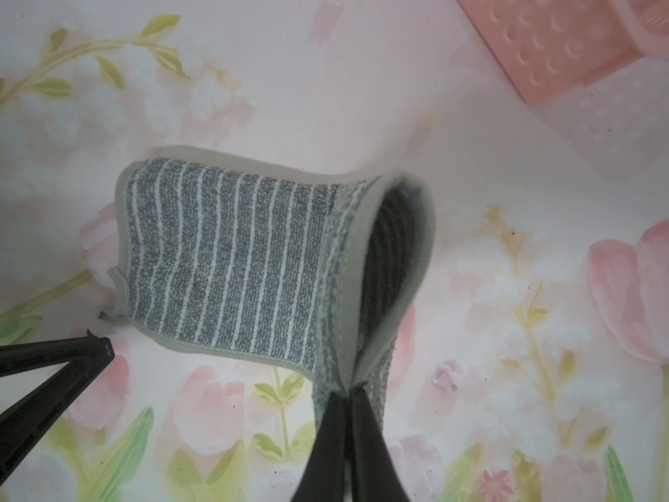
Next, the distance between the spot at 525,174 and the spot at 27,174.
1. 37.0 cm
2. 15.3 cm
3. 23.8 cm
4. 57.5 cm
1
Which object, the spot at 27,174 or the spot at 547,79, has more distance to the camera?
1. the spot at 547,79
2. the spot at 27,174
2
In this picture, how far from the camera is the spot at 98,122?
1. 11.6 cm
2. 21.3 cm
2
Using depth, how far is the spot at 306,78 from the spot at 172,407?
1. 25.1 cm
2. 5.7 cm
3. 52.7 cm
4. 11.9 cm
1
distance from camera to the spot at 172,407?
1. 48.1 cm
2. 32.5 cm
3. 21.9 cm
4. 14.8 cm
3
